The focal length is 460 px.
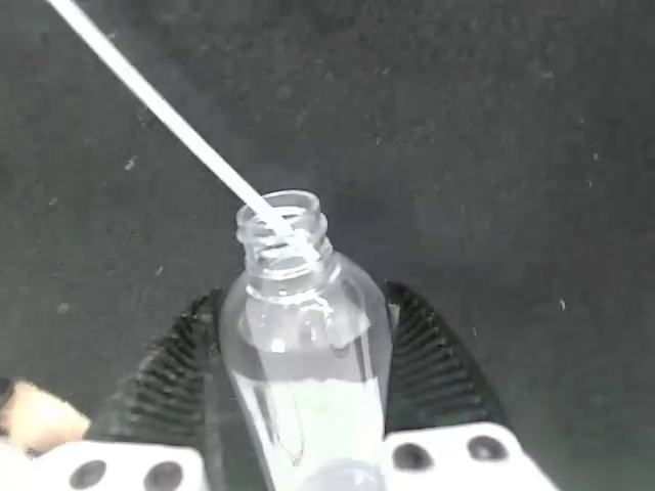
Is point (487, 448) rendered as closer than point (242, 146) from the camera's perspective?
Yes

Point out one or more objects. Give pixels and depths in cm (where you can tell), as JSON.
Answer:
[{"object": "spray-top tube", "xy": [154, 102], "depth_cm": 12.3}, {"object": "bottle", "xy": [307, 348]}]

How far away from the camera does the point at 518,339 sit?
0.513 ft

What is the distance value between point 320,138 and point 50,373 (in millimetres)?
122

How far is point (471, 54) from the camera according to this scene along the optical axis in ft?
0.39

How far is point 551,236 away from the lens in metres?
0.14

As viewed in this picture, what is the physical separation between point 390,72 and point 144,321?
10.7 centimetres

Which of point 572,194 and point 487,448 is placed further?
point 572,194

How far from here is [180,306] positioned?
5.86 inches

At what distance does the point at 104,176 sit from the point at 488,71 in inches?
4.23

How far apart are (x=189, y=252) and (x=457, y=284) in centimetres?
8.4

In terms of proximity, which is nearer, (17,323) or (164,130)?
(164,130)

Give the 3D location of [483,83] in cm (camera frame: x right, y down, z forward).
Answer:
(4.2, -4.1, 12.2)

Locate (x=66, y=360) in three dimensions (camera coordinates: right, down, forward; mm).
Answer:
(-86, 40, 156)

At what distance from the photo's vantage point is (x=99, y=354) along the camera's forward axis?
156 millimetres

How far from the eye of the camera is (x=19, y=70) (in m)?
0.12

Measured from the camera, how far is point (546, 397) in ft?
0.55

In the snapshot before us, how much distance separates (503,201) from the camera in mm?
136
